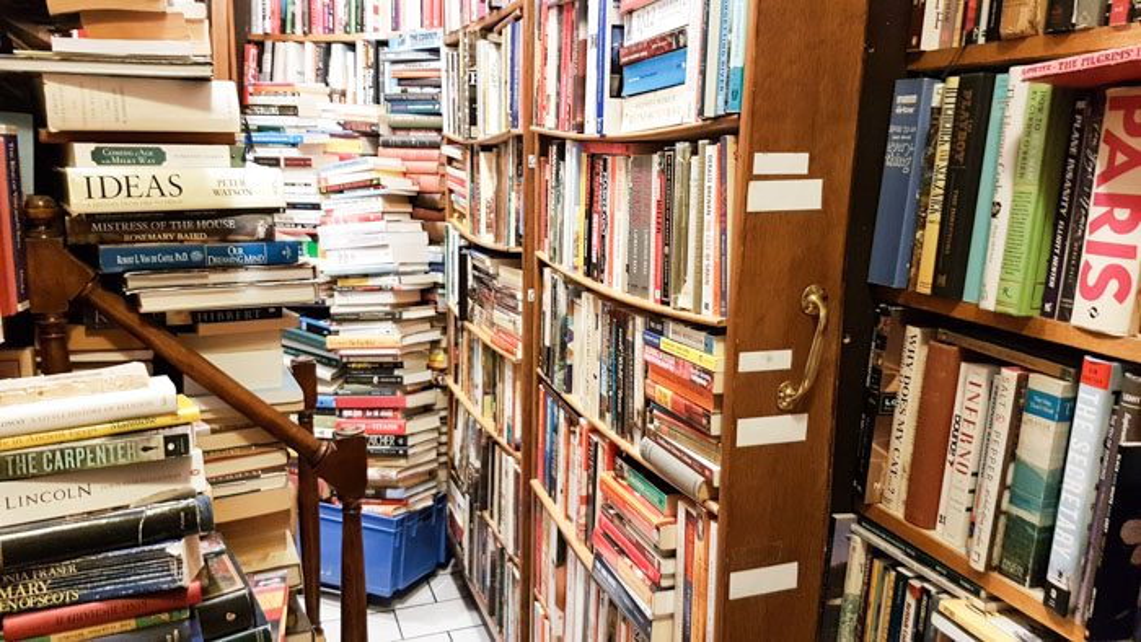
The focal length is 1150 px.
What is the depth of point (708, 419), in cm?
138.0
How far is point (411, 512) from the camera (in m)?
2.861
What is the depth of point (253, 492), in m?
1.460
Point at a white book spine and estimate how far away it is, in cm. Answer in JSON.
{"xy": [1004, 186], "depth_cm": 114.5}
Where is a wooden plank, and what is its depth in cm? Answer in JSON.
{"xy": [983, 580], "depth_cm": 117.9}
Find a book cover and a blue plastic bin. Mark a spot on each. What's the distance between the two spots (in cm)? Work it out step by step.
Book cover: pixel (1079, 481), depth ≈ 107.5 cm
Blue plastic bin: pixel (388, 548), depth ≈ 279.8 cm
Offset in the image plane ≈ 100.0 cm
Depth offset = 279.8 - 107.5 = 172.3 cm
Straight-line distance = √(offset in the image plane² + depth offset²) = √(100.0² + 172.3²) = 199.2 cm
